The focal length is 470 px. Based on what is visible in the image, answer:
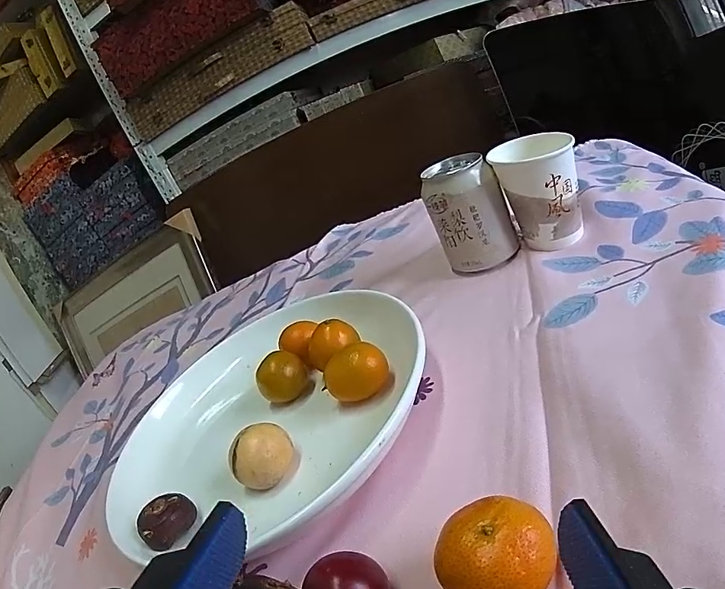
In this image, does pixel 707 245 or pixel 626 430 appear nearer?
pixel 626 430

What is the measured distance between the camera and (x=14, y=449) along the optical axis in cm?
110.4

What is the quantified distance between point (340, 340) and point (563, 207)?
20.0 centimetres

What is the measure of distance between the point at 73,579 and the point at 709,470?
43.2 centimetres

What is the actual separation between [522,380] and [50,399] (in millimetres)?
1587

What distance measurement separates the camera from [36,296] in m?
1.374

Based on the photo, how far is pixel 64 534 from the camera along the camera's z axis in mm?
336

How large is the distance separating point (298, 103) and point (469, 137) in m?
0.460

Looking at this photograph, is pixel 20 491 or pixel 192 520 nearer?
pixel 192 520

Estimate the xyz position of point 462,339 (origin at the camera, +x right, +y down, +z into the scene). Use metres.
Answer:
(0.068, 0.030, 0.316)

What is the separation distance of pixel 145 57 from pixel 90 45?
0.909ft

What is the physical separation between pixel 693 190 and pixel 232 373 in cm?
43.5

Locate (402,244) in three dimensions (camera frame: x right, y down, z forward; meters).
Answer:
(0.042, -0.054, 0.508)

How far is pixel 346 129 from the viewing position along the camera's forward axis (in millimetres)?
1117

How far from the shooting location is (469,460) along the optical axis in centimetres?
22.3

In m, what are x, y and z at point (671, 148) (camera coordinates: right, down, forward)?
(0.713, -0.389, 0.911)

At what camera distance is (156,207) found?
4.395ft

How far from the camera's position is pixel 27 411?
120.9 cm

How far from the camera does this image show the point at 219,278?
1.282 metres

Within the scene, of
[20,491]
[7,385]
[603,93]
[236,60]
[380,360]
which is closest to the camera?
[380,360]

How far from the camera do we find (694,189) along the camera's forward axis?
1.067 ft

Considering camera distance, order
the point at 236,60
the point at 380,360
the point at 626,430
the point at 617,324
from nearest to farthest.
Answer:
the point at 626,430 < the point at 617,324 < the point at 380,360 < the point at 236,60

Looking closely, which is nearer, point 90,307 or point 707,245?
point 707,245
